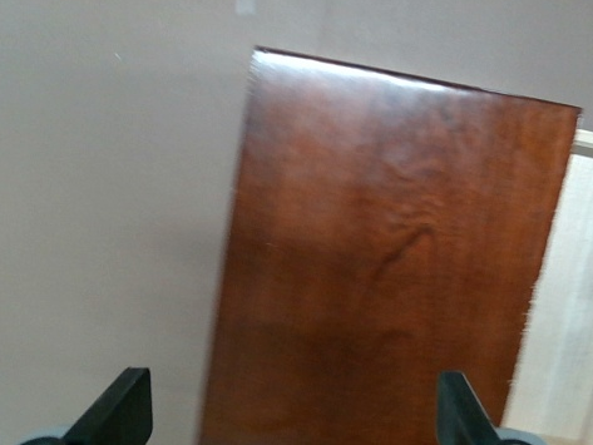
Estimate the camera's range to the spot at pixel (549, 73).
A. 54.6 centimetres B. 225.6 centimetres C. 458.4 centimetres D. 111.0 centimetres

A. 54.6 centimetres

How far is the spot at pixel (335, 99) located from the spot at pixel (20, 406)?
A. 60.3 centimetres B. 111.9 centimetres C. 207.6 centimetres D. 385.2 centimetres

A. 60.3 centimetres

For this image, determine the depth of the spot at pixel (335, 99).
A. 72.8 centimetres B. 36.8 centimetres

B. 36.8 centimetres

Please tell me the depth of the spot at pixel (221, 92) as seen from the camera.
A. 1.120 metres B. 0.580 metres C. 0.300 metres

B. 0.580 metres

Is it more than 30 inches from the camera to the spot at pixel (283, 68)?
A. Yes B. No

B. No

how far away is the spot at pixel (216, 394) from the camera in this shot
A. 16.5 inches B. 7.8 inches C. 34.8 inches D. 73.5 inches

A. 16.5 inches

